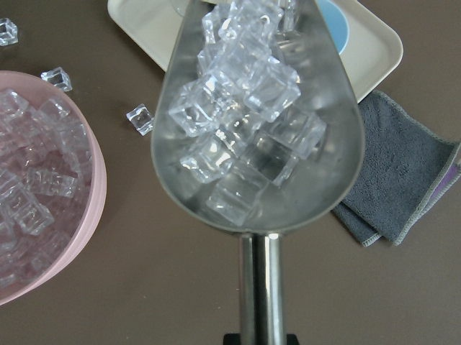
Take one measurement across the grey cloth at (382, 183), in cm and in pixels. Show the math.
Actual size ≈ 14.5 cm
Edge pixels: (351, 234), (420, 123)
Size in the image = √((420 - 351)² + (234 - 123)²) = 131 px
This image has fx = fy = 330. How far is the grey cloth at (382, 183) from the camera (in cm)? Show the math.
Distance from the camera = focal length · actual size / size in the image = 330 · 14.5 / 131 = 36.5 cm
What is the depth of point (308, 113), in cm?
17.6
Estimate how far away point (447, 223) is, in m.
0.338
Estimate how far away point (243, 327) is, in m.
0.103
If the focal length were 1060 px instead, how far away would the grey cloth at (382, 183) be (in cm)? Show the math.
Distance from the camera = focal length · actual size / size in the image = 1060 · 14.5 / 131 = 117.3 cm
